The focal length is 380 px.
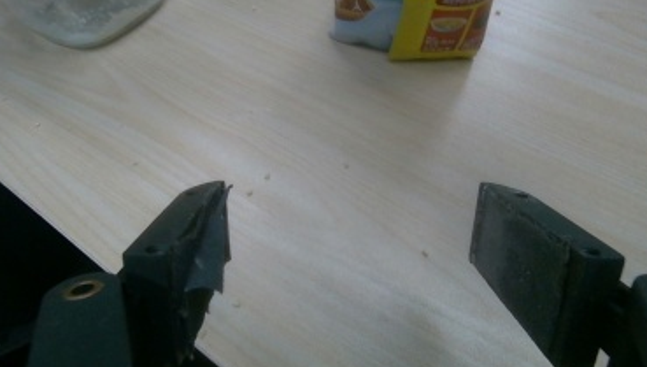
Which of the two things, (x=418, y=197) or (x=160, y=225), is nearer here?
(x=160, y=225)

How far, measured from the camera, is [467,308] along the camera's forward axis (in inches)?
5.19

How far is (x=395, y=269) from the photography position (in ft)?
0.459

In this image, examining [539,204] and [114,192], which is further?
[114,192]

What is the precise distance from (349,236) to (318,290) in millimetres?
24

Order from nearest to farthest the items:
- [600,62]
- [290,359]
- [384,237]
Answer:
[290,359] < [384,237] < [600,62]

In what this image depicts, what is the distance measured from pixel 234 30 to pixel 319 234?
134 millimetres

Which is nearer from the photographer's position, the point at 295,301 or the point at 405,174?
the point at 295,301

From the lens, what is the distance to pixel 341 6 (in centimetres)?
18.2

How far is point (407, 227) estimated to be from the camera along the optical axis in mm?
148

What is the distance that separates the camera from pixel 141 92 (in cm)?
19.1

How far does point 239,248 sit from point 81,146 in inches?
3.75

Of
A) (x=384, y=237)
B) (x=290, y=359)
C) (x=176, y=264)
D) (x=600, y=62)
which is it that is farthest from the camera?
(x=600, y=62)

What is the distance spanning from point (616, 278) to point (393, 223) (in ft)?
0.286

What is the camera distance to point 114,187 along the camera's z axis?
0.531 ft

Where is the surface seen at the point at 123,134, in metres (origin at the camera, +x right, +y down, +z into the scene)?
(-0.094, -0.023, 0.177)

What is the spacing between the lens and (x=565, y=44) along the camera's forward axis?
0.653 ft

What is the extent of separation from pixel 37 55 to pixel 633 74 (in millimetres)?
313

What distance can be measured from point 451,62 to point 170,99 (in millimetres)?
143

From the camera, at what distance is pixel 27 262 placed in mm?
160

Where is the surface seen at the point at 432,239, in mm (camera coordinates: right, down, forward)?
(41, 21, 145)

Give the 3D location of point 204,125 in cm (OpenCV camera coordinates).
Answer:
(-5.6, -2.7, 17.8)

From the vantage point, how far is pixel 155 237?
0.223ft
